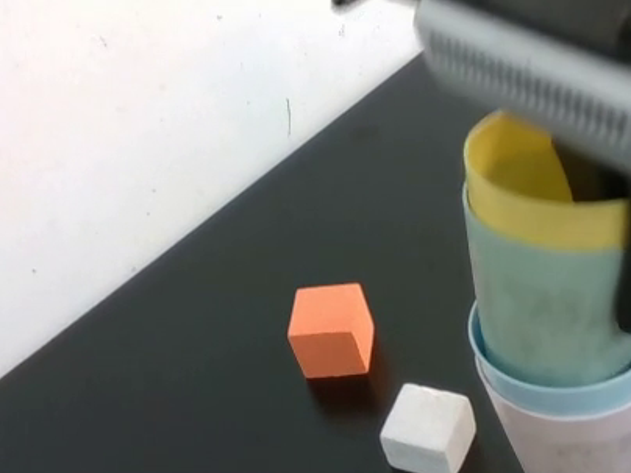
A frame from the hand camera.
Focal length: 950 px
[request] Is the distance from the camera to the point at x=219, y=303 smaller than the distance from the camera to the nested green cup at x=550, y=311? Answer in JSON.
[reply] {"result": false}
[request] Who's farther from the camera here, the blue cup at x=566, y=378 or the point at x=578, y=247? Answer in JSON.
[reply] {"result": "blue cup at x=566, y=378"}
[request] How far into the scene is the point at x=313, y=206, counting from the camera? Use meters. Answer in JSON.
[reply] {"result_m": 0.656}
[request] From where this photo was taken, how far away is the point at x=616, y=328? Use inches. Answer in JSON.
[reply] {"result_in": 12.0}
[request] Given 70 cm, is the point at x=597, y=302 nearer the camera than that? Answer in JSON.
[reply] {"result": true}
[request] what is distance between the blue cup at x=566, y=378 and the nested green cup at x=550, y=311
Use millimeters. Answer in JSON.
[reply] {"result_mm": 42}
